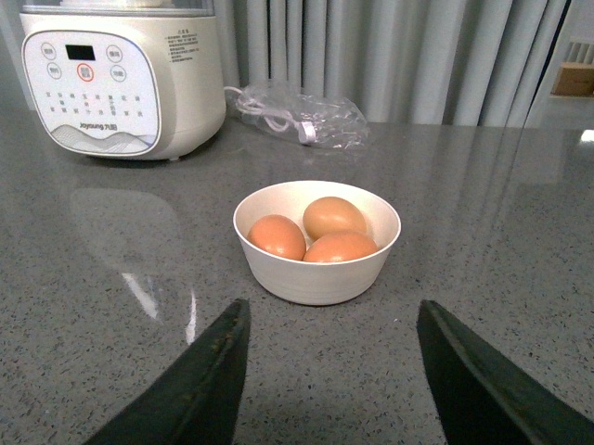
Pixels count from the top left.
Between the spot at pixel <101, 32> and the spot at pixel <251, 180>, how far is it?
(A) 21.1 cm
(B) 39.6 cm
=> (A)
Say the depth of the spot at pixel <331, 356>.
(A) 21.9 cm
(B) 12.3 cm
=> (A)
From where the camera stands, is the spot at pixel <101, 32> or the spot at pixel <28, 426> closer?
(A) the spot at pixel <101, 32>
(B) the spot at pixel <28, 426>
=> (B)
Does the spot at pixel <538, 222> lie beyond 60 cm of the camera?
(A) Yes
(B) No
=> (B)
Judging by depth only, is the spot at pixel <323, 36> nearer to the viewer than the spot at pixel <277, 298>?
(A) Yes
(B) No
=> (B)
